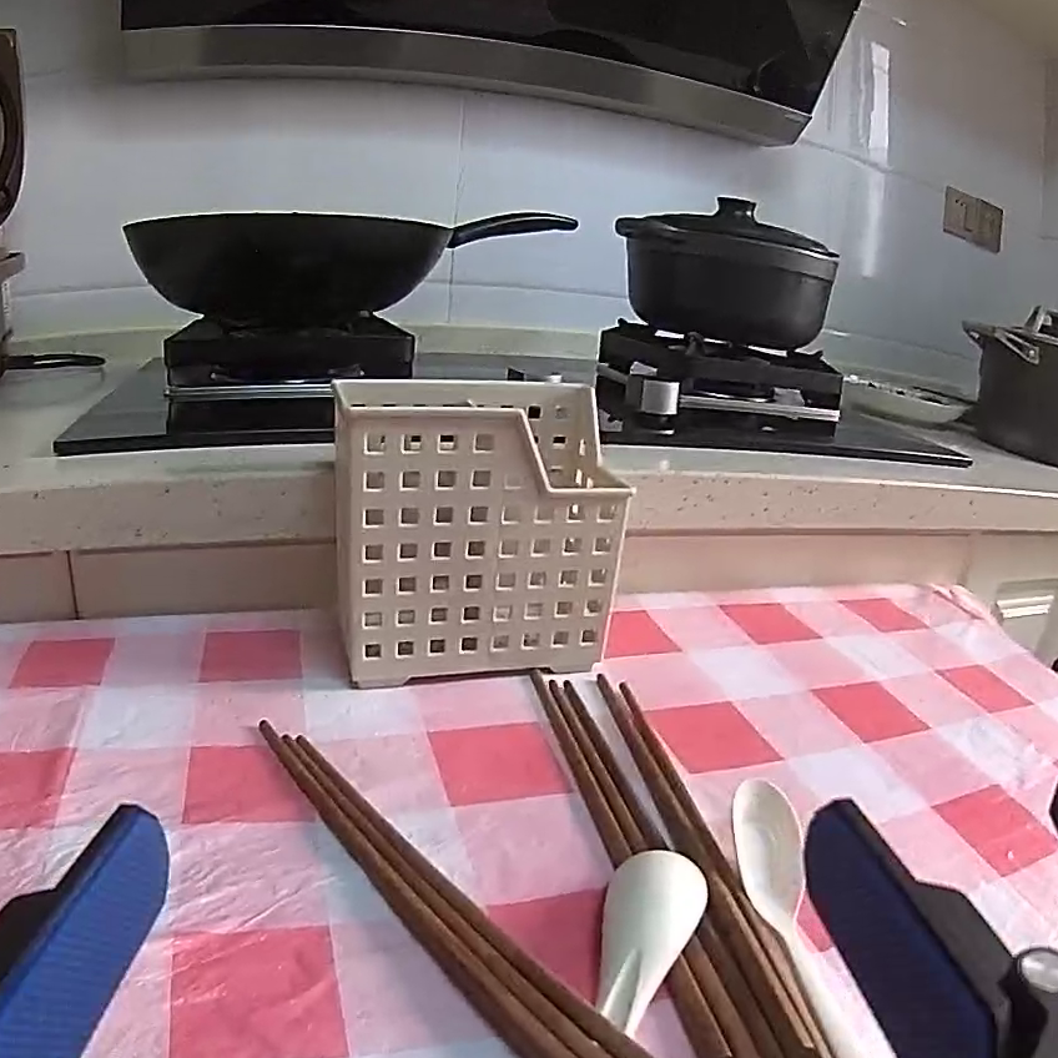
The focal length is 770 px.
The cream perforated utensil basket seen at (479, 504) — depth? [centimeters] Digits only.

36

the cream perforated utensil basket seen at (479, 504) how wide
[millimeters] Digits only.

141

